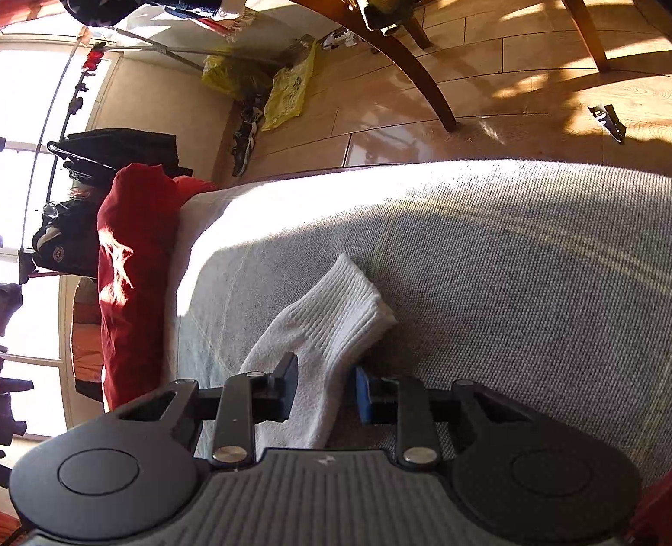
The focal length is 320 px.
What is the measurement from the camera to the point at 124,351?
0.537 meters

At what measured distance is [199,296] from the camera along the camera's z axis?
362 millimetres

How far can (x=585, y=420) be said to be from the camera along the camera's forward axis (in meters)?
0.072

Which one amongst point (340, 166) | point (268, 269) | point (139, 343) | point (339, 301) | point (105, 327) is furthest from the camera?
point (340, 166)

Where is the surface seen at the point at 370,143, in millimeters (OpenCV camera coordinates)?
(109, -409, 962)

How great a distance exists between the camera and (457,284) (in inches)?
5.01

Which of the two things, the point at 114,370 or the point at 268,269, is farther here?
the point at 114,370

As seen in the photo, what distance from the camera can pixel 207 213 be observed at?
451 millimetres

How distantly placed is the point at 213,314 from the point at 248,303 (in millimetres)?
83

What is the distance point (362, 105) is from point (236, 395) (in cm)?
113.1

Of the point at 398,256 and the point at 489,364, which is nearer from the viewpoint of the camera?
the point at 489,364

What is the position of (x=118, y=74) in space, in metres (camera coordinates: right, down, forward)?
(-1.512, -1.430, 1.562)

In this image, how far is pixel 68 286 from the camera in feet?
5.644

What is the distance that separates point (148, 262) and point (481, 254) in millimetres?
586

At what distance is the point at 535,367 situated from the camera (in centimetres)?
9.3

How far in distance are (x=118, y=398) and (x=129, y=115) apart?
80.07 inches

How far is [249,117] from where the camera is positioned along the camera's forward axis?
69.26 inches

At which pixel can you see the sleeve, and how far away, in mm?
[329,318], 172 mm
